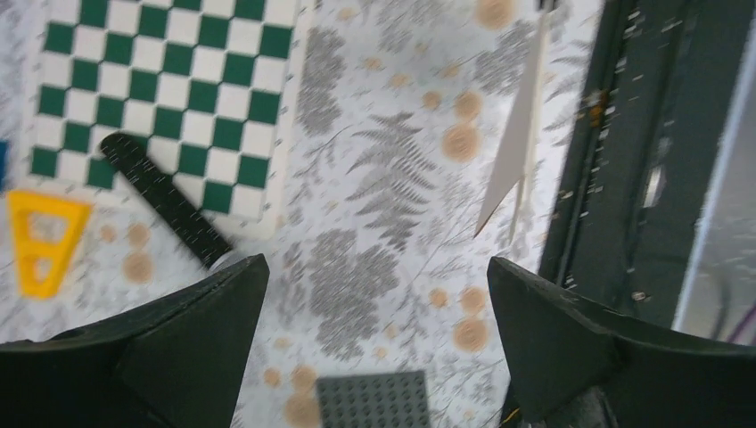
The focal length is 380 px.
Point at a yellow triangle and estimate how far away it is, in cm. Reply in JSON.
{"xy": [27, 202], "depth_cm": 45.2}
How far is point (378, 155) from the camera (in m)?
0.43
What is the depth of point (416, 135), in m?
0.42
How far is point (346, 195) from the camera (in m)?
0.43
